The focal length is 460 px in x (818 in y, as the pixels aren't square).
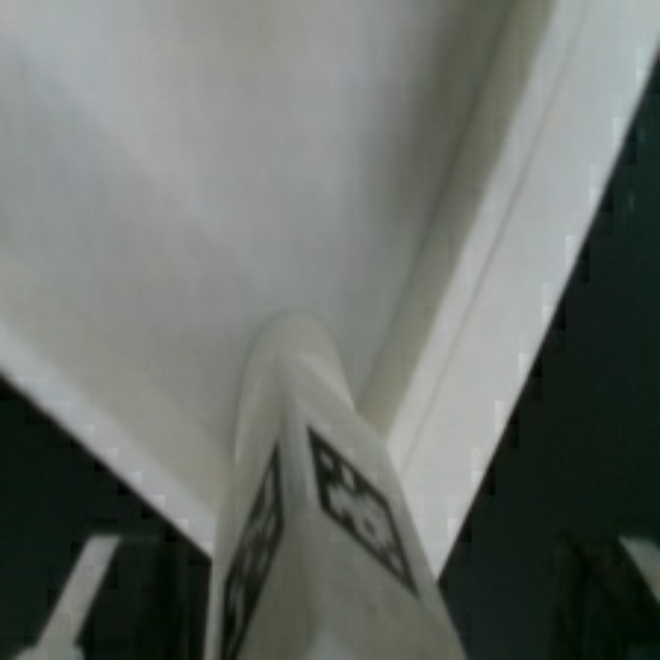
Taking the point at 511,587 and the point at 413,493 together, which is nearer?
the point at 413,493

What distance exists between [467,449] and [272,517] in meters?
0.07

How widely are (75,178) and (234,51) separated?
0.156 feet

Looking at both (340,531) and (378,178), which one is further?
(378,178)

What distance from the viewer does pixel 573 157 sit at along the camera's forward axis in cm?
12.0

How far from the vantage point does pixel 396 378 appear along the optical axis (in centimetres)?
13.2

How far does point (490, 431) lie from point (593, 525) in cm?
7.4

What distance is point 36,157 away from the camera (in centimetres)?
12.6

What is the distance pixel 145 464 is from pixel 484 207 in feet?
0.30

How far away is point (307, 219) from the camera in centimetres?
13.9

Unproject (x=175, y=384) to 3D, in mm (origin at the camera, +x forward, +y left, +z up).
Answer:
(140, 48, -10)

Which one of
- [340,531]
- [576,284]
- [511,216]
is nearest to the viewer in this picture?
[340,531]

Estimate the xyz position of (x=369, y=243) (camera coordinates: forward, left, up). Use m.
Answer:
(0.142, -0.011, 0.014)

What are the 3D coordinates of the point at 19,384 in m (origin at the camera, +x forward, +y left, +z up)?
(0.110, 0.074, -0.008)

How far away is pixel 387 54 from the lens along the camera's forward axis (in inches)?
5.31

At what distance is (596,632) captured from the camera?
0.07 metres

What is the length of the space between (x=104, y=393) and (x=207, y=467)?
29mm

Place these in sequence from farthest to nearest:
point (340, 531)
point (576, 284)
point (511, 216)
point (576, 284)
point (511, 216)
point (340, 531)

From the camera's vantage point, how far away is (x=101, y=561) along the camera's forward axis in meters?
0.08

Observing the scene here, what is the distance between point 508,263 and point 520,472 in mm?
61

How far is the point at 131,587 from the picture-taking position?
0.243 feet

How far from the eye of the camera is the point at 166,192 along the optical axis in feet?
0.43

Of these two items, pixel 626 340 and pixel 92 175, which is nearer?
pixel 92 175
